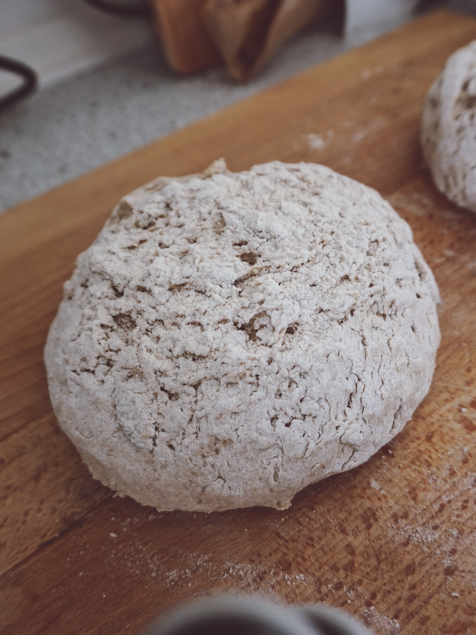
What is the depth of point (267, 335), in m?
0.238
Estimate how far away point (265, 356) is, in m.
0.238
